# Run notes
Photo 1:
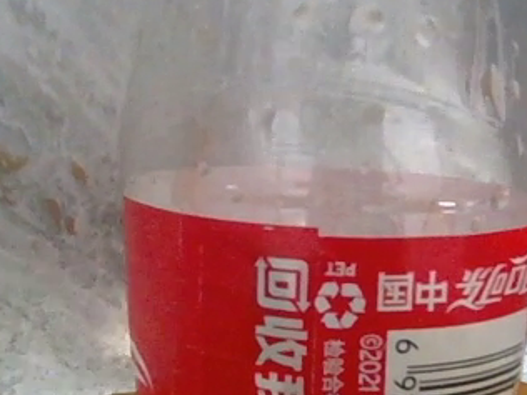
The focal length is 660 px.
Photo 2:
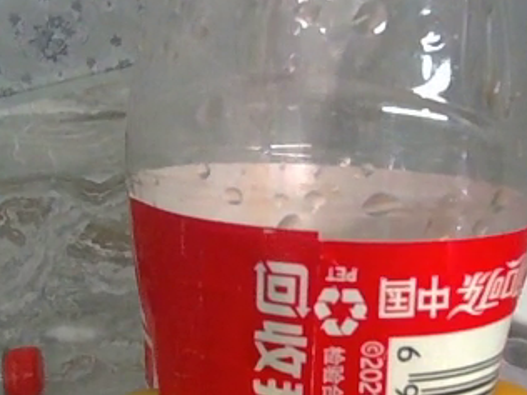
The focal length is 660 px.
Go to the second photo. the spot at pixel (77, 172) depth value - 55.5 cm.
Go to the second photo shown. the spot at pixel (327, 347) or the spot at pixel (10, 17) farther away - The spot at pixel (10, 17).
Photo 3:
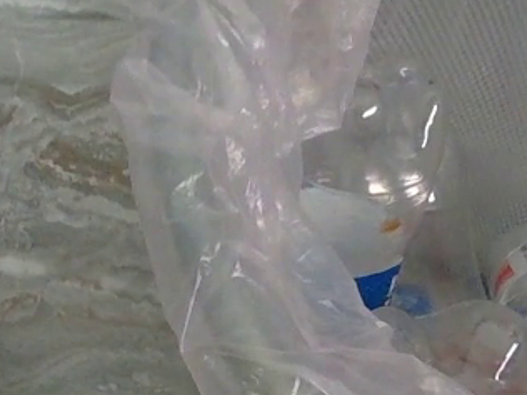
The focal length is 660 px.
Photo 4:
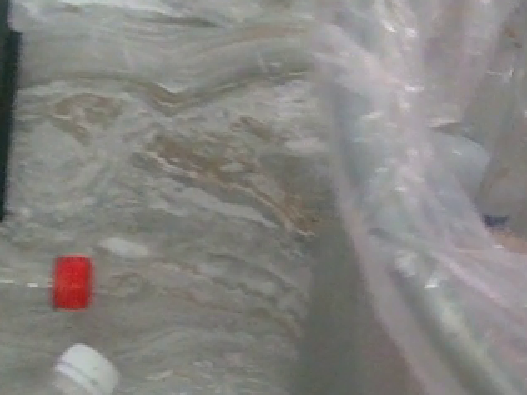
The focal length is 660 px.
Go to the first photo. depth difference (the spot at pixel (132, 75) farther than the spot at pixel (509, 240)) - 7.3 cm.
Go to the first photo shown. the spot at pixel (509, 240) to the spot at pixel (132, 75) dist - 9.4 cm.
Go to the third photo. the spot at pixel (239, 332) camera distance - 9.3 cm.
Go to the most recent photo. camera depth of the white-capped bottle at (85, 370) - 33.7 cm.
